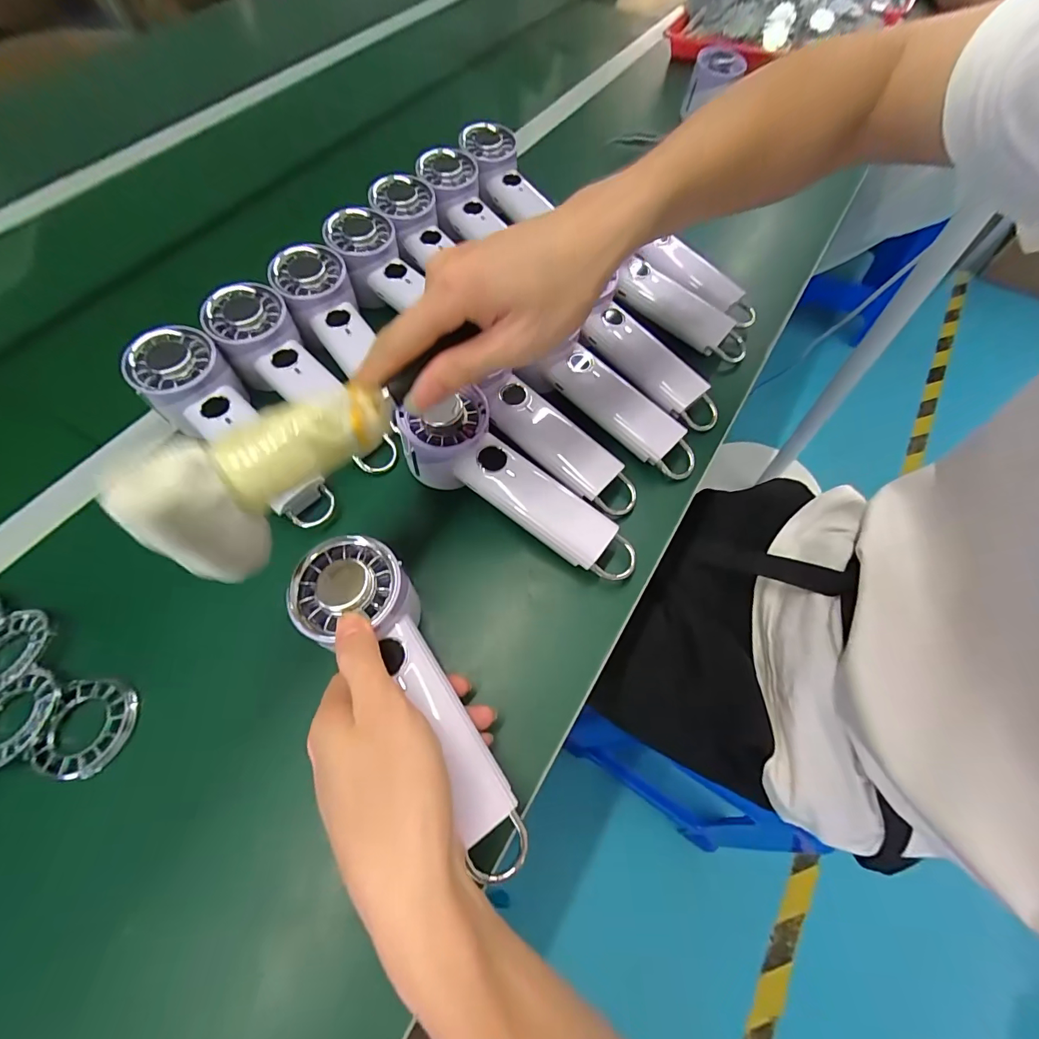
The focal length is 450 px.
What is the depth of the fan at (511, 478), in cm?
32.1
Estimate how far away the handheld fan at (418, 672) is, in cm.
24.7
